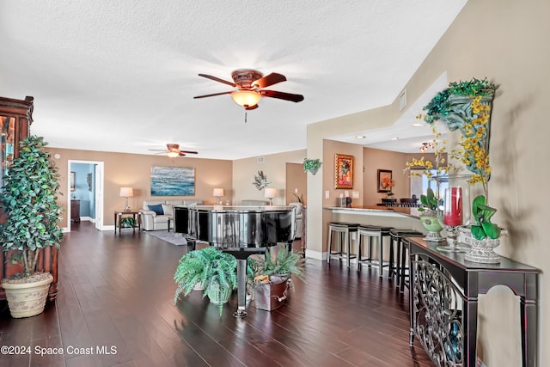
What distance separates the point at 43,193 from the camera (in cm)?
324

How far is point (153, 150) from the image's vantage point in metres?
9.45

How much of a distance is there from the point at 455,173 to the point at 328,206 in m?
3.46

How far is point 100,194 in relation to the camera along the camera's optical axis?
9.92 m

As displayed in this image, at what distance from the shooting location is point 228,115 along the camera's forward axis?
213 inches

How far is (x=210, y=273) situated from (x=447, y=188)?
2.43m

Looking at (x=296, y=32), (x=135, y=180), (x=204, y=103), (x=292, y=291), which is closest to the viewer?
(x=296, y=32)

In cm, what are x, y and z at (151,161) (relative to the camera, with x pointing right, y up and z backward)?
(-411, 75, -1064)

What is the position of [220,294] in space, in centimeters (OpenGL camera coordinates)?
(-57, -116, -333)

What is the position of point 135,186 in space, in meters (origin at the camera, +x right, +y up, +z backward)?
(-4.53, -0.08, -10.36)

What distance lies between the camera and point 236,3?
2.21m

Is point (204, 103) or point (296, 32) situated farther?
point (204, 103)

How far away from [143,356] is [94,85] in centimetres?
312

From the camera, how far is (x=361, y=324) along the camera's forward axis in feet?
9.58

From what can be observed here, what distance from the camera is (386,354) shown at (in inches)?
93.9

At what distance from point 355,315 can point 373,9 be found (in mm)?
2674

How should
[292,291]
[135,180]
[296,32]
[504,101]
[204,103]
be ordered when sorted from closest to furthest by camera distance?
[504,101], [296,32], [292,291], [204,103], [135,180]

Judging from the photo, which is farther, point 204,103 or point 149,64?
point 204,103

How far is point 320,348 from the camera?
2465mm

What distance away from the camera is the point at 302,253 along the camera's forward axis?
19.1 feet

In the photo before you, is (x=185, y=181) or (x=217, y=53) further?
(x=185, y=181)

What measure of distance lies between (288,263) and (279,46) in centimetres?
217

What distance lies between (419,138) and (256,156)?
5.93m
